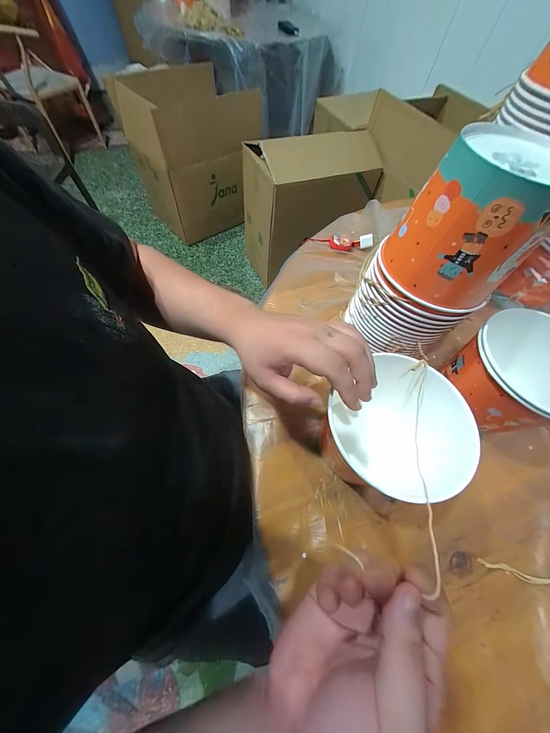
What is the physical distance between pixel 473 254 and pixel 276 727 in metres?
0.413

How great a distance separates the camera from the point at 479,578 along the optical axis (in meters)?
0.308

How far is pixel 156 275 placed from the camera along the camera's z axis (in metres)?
0.333

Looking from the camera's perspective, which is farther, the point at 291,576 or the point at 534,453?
the point at 534,453

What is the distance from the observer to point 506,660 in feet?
0.896

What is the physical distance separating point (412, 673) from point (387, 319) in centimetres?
34.8

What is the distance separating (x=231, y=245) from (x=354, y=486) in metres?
1.823

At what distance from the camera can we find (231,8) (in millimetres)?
1352

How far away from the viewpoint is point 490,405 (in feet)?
1.054

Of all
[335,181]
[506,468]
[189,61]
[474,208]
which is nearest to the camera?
[474,208]

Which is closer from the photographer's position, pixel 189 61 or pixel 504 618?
pixel 504 618

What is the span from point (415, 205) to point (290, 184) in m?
1.005

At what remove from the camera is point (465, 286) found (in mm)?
279

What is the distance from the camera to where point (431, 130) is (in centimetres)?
96.9

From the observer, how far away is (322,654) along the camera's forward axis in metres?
0.165

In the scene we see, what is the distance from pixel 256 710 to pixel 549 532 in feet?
1.400

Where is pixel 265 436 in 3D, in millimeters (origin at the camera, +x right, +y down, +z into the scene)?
(-14, 107, 366)

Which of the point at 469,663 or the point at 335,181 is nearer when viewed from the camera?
the point at 469,663

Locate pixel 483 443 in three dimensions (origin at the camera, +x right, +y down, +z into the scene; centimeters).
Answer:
(34.6, 12.7, 39.6)

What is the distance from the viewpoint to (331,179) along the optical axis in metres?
1.071

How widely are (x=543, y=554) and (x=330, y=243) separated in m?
0.658

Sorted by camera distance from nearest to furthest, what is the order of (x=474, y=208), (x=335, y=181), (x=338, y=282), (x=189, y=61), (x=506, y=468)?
(x=474, y=208) → (x=506, y=468) → (x=338, y=282) → (x=335, y=181) → (x=189, y=61)

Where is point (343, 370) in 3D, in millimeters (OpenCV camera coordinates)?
(61, 4, 211)
